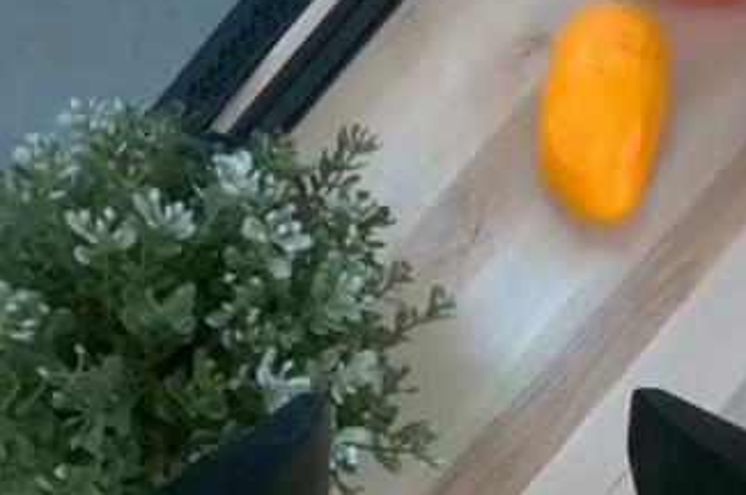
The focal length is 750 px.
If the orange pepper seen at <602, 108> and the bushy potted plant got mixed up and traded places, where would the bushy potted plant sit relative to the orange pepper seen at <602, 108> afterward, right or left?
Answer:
right
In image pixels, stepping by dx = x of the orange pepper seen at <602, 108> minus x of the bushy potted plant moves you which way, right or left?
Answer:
right
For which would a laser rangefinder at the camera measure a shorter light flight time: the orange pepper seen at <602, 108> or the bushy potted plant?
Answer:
the bushy potted plant
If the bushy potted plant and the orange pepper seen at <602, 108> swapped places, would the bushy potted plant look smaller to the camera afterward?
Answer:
yes
